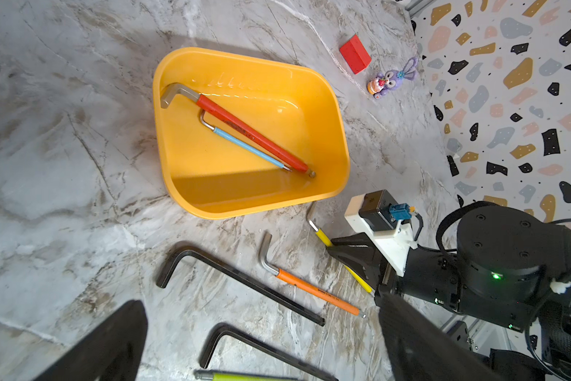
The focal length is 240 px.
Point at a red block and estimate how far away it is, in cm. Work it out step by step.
Pixel: (353, 52)
Edges: (347, 41), (364, 68)
Size in pixels = √((364 - 347)² + (68 - 41)²) = 32 px
Actual size ≈ 5.7 cm
Distance = focal length × actual size / size in pixels = 240 × 5.7 / 32 = 42.8 cm
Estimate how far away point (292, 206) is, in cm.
35.3
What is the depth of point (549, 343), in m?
0.202
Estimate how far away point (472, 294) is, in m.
0.233
